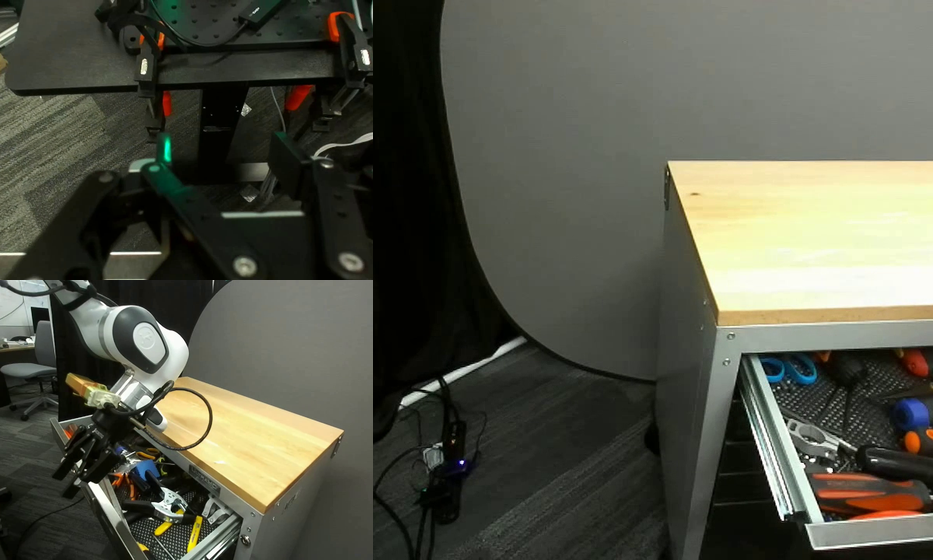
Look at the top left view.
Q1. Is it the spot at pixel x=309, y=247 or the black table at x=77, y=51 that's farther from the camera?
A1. The black table at x=77, y=51

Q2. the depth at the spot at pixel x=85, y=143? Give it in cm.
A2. 130.7 cm

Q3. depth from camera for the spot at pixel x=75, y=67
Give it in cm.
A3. 40.0 cm

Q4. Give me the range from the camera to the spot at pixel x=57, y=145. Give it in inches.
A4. 51.6 in

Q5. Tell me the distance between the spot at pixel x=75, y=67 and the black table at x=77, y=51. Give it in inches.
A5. 1.2 in

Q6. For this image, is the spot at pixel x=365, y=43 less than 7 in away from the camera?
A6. No

